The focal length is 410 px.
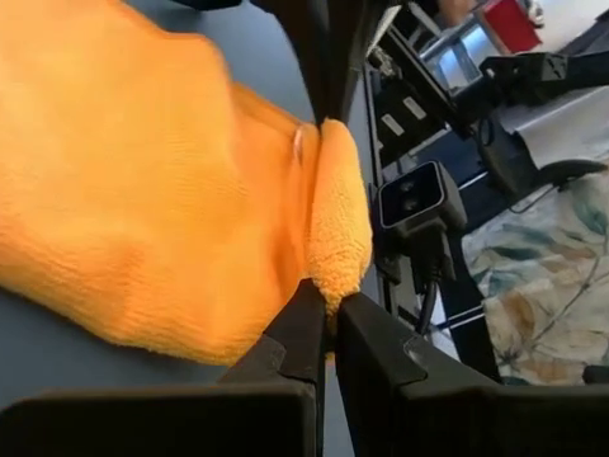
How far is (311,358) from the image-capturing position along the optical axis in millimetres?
66

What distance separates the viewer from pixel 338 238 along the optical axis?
0.109 metres

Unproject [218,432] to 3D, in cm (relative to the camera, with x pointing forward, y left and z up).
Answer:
(3.6, 0.8, -1.8)

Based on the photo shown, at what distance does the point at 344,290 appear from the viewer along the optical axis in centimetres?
9.7

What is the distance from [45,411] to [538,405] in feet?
0.141

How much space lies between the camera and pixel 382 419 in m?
0.065

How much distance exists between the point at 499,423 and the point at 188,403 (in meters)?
0.027

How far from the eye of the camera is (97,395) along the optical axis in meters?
0.035

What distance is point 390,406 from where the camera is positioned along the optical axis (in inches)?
2.40

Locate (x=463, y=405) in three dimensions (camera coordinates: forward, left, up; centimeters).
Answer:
(4.0, -1.6, -1.7)

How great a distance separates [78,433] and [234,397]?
0.58 inches

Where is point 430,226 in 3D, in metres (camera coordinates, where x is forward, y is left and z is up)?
(0.252, -0.076, 0.001)

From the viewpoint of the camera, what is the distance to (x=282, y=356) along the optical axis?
2.64 inches

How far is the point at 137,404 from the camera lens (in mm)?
35

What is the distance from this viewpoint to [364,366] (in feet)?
0.239
